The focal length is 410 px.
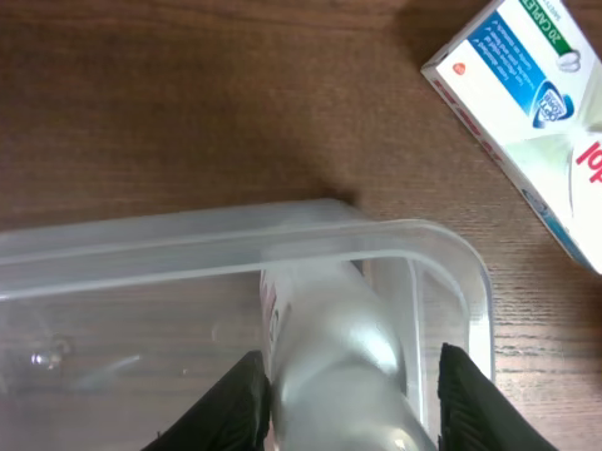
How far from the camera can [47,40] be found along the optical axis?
16.6cm

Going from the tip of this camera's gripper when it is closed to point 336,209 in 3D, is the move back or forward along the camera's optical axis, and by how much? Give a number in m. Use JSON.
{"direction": "forward", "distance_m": 0.085}

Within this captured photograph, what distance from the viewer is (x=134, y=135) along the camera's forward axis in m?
0.175

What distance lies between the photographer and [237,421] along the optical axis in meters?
0.077

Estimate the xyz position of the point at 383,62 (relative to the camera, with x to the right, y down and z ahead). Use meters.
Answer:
(0.035, -0.070, 0.170)

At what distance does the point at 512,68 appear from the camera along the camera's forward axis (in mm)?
146

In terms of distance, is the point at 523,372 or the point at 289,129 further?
the point at 523,372

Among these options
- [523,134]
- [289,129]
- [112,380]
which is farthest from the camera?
[112,380]

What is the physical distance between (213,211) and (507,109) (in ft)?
0.419

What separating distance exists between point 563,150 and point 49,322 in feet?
0.765

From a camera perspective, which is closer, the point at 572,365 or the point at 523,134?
the point at 523,134

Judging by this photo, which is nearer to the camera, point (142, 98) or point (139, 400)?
point (142, 98)

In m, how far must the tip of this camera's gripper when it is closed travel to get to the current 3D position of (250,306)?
0.104

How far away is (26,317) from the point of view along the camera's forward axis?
19.1cm

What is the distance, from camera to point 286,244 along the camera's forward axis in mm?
91

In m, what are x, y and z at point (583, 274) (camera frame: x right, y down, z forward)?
(0.146, 0.026, 0.197)

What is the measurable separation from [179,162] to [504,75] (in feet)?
0.442

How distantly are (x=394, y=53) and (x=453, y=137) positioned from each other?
45 mm

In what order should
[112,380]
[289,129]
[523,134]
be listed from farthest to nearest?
[112,380] → [289,129] → [523,134]

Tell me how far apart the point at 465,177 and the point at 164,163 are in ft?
0.439

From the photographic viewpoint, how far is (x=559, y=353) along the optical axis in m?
0.207

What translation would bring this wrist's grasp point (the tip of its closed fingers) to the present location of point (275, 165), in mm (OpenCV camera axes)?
(-19, -60, 84)

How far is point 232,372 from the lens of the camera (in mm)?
84

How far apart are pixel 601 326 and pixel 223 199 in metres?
0.206

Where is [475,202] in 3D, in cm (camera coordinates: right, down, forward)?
(8.3, -1.1, 18.6)

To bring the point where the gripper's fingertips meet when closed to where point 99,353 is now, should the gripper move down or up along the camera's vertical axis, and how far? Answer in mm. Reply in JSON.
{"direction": "down", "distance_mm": 25}

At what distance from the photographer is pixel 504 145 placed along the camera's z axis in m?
0.154
